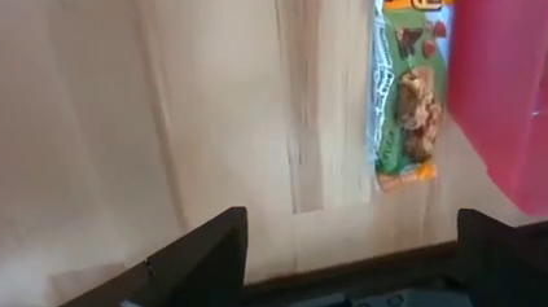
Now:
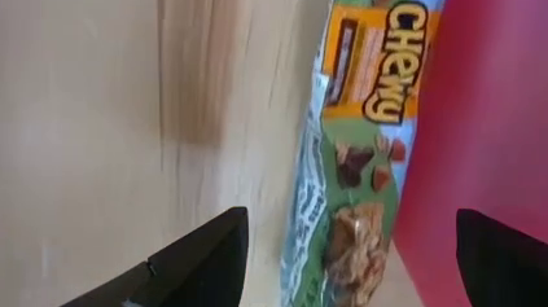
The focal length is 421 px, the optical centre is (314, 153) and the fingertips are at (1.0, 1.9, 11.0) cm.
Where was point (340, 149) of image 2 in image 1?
[398, 30]
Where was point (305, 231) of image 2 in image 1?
[381, 99]
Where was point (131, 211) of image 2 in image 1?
[264, 96]
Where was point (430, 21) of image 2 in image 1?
out of view
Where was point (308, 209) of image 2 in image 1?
[382, 84]
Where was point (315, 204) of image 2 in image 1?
[386, 79]
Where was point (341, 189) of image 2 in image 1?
[402, 60]
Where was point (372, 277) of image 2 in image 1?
[432, 127]
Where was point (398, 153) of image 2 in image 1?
[440, 31]
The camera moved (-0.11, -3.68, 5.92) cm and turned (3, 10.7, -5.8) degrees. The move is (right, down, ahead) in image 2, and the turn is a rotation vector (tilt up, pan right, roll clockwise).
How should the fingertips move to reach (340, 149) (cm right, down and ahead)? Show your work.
Match in image 1: (398, 30)
Lens distortion: small
Corrected for the turn = (398, 30) rotated by (-3, -10.7, 5.8) degrees = (328, 61)
Shift in y = 61 - 149 = -88 px
Pixels from centre = 61 - 153 = -92 px
Depth = (focal length * move down - pixels from centre * move ahead) / shift = (421 * (-3.68) - (-92) * 5.92) / (-88) = (-1549.28 - (-544.64)) / (-88) = -1004.64 / (-88) = 11.4 cm
Right of the camera = (x - centre x) * depth / focal length = (340 - 314) * 11.4 / 421 = 0.7 cm
Down from the camera = (y - centre y) * depth / focal length = (149 - 153) * 11.4 / 421 = -0.1 cm
Offset = (right, down, depth) - fingertips = (0.7, -0.1, 11.4) - (1.0, 1.9, 11.0) = (-0.3, -2.0, 0.4) cm
Between the fingers? maybe
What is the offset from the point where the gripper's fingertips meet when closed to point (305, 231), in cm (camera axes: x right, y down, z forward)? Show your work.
Match in image 1: (381, 99)
Lens distortion: small
Corrected for the turn = (381, 99) rotated by (-3, -10.7, 5.8) degrees = (306, 125)
Shift in y = 125 - 231 = -106 px
Pixels from centre = 125 - 153 = -28 px
Depth = (focal length * move down - pixels from centre * move ahead) / shift = (421 * (-3.68) - (-28) * 5.92) / (-106) = (-1549.28 - (-165.76)) / (-106) = -1383.52 / (-106) = 13.1 cm
Right of the camera = (x - centre x) * depth / focal length = (305 - 314) * 13.1 / 421 = -0.3 cm
Down from the camera = (y - centre y) * depth / focal length = (231 - 153) * 13.1 / 421 = 2.4 cm
Offset = (right, down, depth) - fingertips = (-0.3, 2.4, 13.1) - (1.0, 1.9, 11.0) = (-1.3, 0.5, 2.1) cm
Between the fingers? no
